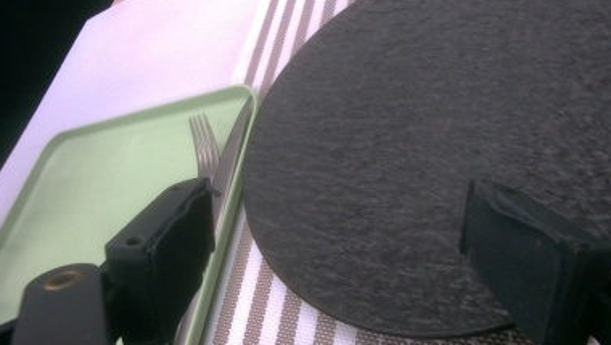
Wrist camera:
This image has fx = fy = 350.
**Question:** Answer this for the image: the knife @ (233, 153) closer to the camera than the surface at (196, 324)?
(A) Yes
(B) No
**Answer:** (B) No

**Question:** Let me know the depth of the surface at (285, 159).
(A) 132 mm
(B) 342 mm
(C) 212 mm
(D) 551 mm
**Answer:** (C) 212 mm

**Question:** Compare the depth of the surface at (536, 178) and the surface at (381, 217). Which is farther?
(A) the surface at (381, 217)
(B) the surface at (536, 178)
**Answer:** (A) the surface at (381, 217)

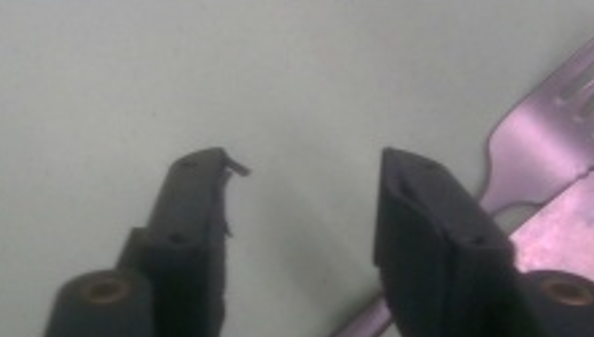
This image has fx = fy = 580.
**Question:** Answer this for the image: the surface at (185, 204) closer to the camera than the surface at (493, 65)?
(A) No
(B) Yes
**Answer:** (B) Yes

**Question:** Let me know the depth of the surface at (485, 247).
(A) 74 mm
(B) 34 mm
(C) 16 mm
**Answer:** (A) 74 mm

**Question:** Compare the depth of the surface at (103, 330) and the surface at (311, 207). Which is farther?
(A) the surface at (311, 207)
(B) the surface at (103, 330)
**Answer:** (A) the surface at (311, 207)

